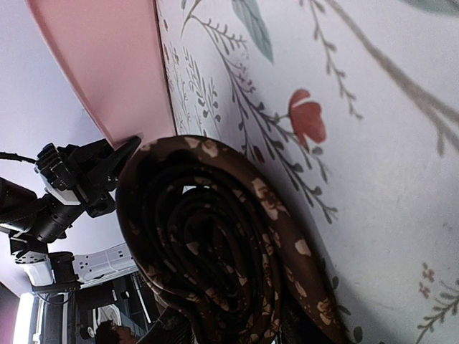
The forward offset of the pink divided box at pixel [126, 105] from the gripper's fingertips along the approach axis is 17.7 centimetres.
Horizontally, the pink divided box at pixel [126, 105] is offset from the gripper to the left.
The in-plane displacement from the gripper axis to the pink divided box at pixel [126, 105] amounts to 10.8 centimetres left and 4.9 centimetres up.
